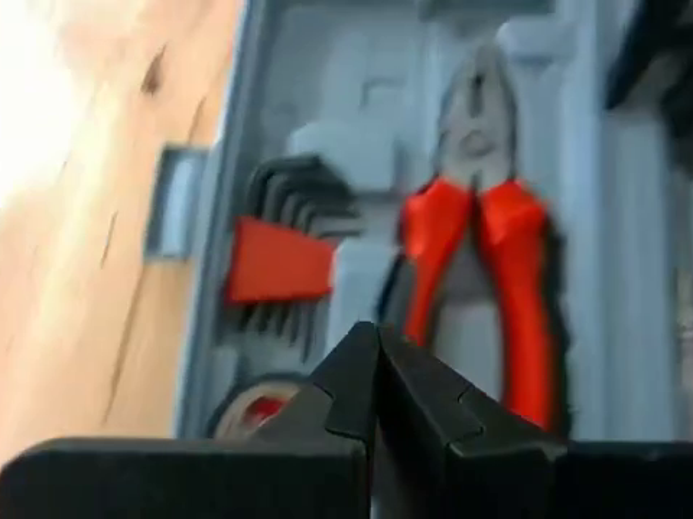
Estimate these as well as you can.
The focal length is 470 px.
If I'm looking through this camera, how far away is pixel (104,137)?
It's roughly 19.5 cm from the lens.
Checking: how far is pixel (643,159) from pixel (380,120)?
I get 8.3 cm.
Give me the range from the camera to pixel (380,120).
The depth is 16.7 cm.
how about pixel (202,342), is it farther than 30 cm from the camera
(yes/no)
no
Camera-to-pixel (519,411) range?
That's 13.2 cm.
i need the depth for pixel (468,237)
It's roughly 15.1 cm from the lens.
